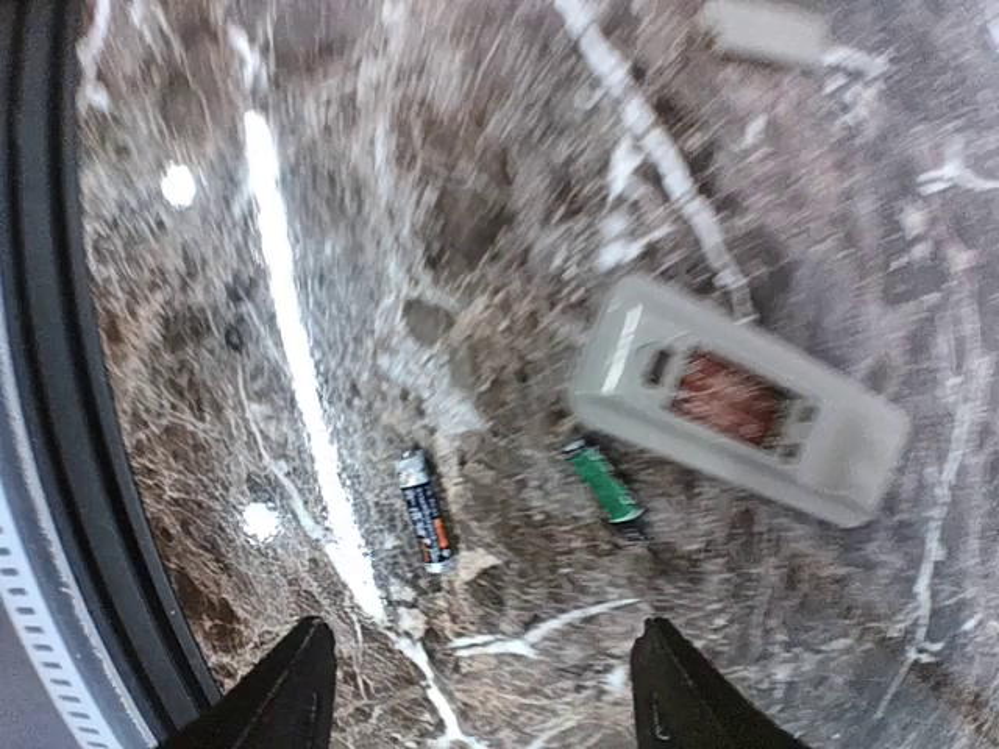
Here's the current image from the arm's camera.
Q1. Tell me how much farther the gripper must advance to line up with the green battery at <604, 486>. A rough figure will do.
A1. approx. 0.07 m

Q2. The darker battery at <425, 511>: left or right of the hand?
A2. left

Q3. Still short of the darker battery at <425, 511> after the jaws advance 0.17 m straight ahead? Write 1 for yes and 0 for no.
A3. 0

